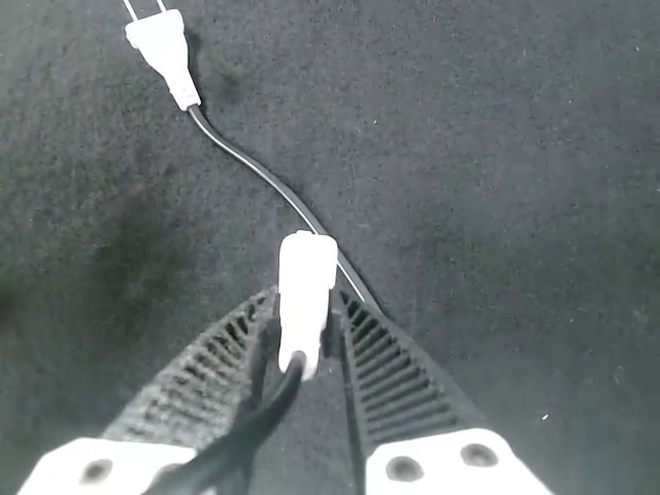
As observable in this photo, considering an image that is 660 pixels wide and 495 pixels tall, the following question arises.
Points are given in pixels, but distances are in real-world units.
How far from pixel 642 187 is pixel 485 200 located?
5.9 cm

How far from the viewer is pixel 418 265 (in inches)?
7.24

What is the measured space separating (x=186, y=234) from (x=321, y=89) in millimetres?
83

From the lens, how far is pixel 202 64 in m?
0.205

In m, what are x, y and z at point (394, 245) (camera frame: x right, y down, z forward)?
(0.028, 0.002, 0.186)

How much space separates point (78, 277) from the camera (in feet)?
0.649

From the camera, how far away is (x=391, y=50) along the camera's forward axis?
0.648 feet

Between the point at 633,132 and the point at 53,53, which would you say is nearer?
the point at 633,132

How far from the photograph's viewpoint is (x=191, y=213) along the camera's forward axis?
7.73 inches

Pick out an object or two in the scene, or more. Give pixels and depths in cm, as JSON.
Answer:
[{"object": "black lead", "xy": [258, 423], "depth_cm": 9.0}, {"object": "white connector", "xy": [306, 273], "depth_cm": 12.5}]

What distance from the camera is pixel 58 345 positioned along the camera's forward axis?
0.195 m

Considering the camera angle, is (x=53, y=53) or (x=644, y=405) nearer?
(x=644, y=405)

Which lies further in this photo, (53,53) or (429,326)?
(53,53)

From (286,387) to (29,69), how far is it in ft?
0.656

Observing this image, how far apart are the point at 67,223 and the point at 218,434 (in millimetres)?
156

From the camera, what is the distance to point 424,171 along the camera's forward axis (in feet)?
0.619

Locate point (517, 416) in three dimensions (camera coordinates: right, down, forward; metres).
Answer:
(0.071, 0.064, 0.173)

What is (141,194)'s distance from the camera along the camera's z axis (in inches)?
7.86
